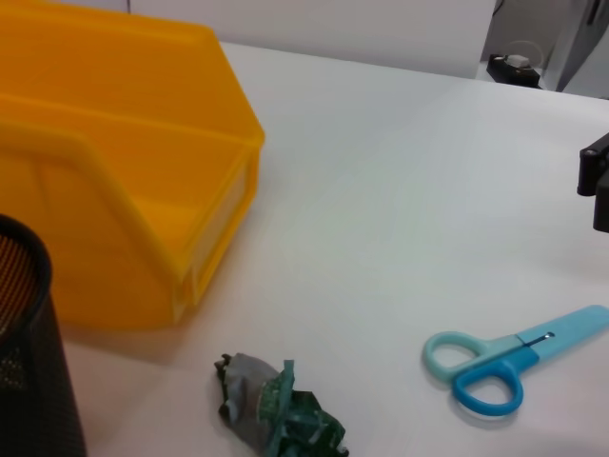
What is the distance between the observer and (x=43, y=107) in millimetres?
365

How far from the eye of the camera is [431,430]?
265 mm

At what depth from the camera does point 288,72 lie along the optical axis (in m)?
0.603

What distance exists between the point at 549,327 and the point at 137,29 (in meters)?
0.281

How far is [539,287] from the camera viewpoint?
354 millimetres

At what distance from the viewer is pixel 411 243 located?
14.96 inches

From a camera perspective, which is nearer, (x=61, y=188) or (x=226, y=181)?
(x=61, y=188)

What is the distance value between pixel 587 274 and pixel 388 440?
19.0cm

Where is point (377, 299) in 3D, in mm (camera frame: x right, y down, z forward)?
(46, 39, 333)

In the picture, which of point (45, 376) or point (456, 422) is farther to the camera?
point (456, 422)

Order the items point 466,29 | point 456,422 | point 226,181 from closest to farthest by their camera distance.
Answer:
point 456,422 < point 226,181 < point 466,29

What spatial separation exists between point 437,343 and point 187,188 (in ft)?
0.603

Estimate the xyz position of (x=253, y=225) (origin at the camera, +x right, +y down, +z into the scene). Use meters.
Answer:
(-0.029, -0.004, 0.383)

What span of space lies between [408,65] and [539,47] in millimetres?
1663

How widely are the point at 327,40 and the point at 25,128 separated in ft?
1.592

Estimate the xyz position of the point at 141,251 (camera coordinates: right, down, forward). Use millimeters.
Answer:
(-67, 9, 250)

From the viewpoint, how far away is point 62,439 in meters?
0.206

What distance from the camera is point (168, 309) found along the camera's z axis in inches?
10.59

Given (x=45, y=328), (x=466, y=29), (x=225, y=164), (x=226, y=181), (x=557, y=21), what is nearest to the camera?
(x=45, y=328)

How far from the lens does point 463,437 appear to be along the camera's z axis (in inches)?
10.36

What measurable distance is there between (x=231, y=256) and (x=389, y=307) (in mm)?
100

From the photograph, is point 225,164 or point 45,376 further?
point 225,164

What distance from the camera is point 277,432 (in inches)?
9.29
